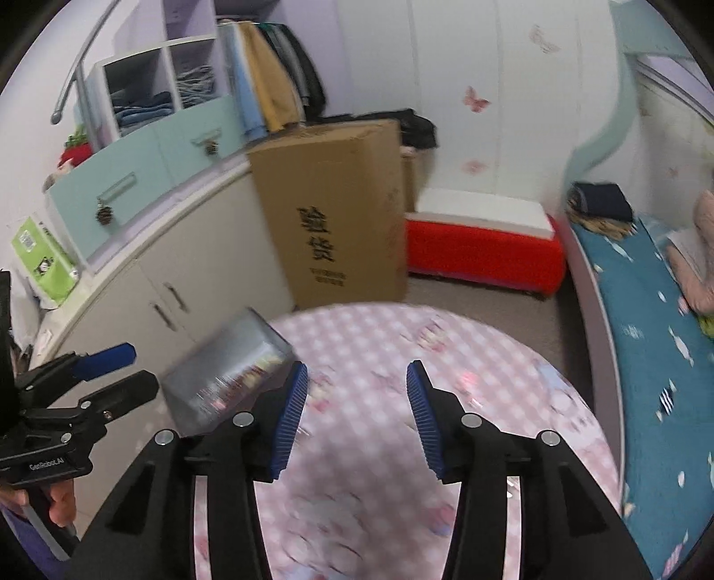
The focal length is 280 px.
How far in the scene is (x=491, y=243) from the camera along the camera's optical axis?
1.078m

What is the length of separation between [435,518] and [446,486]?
0.106 feet

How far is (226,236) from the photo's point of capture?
832mm

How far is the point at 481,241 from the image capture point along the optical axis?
1088 millimetres

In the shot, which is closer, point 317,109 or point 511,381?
point 511,381

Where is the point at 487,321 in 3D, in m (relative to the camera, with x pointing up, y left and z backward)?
(-0.107, -0.585, -1.154)

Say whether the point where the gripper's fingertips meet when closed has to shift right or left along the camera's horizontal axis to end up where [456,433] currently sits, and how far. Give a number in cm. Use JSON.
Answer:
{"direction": "right", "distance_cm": 2.8}

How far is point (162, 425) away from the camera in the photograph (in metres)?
0.264

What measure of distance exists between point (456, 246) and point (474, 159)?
49.2 cm

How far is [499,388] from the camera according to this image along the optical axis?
9.99 inches

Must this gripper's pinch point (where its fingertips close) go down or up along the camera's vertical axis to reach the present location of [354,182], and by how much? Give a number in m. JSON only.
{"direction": "up", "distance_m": 0.365}

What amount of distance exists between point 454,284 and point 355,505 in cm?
128.2

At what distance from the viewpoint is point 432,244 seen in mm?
1199

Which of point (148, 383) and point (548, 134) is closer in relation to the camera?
point (148, 383)

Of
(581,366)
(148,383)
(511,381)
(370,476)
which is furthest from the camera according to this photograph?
(581,366)

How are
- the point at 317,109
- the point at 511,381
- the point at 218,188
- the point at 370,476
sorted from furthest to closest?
the point at 317,109, the point at 218,188, the point at 511,381, the point at 370,476

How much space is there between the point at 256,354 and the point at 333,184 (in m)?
0.642

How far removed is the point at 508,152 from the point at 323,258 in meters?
1.036

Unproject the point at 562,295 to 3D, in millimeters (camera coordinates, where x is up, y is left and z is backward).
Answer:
(17, -1075, -1169)

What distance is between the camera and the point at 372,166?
0.715 meters

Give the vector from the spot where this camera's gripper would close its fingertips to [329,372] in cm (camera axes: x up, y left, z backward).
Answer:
(-4.8, 3.4, -17.4)

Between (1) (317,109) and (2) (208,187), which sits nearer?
(2) (208,187)

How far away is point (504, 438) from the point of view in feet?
0.214

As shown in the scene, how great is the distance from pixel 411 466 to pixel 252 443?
7.91 inches

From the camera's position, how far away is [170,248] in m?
0.638

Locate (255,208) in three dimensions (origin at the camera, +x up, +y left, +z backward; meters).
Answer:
(0.330, 0.377, -0.923)

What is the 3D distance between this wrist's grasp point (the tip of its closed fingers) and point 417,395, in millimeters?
36
